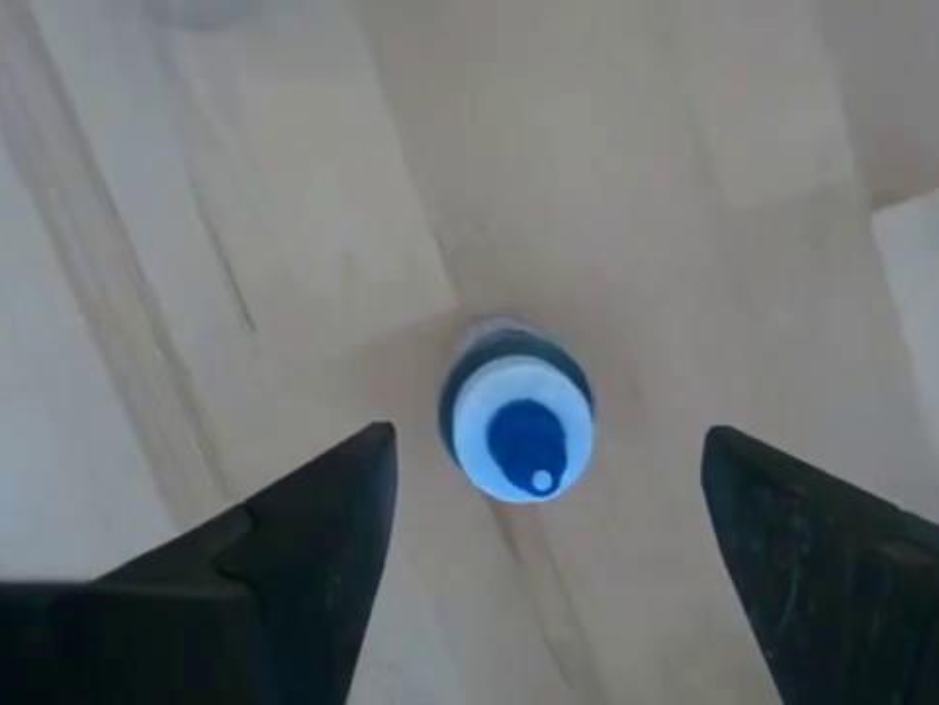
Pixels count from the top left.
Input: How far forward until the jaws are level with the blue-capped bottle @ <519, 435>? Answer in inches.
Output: 0.6 in
